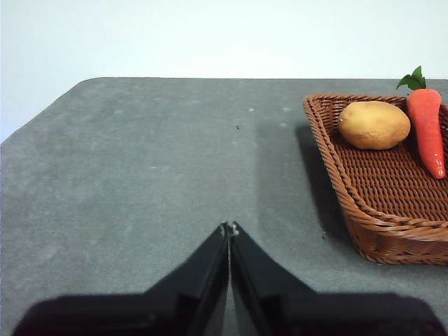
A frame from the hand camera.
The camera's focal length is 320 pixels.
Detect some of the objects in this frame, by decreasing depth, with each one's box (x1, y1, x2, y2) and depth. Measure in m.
red carrot: [397, 66, 445, 179]; 0.411 m
yellow potato: [338, 102, 410, 150]; 0.384 m
brown wicker basket: [304, 94, 448, 265]; 0.315 m

